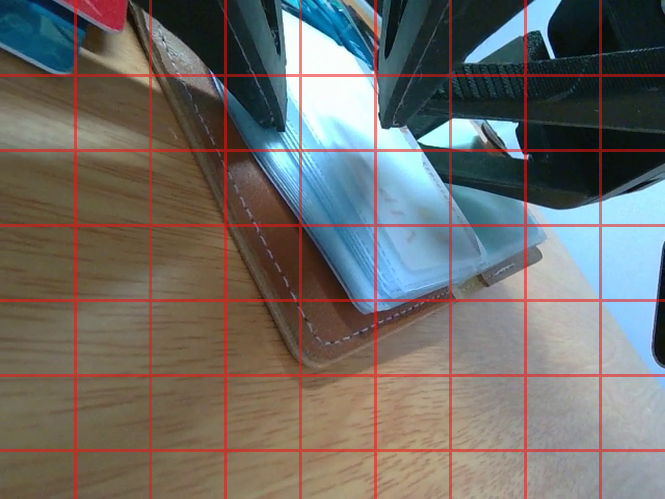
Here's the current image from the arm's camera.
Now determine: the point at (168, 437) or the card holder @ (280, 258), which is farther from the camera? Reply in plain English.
The card holder @ (280, 258).
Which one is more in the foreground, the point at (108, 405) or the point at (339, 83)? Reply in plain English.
It looks like the point at (108, 405) is nearer.
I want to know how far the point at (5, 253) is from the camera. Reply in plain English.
Maybe 4.4 cm.
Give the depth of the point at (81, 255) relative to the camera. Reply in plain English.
Approximately 5.0 cm.
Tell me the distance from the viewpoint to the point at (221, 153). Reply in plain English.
Depth: 8.0 cm.
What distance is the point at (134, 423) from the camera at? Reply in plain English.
Roughly 4.4 cm from the viewpoint.
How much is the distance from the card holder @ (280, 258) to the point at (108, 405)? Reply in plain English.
I get 3.9 cm.
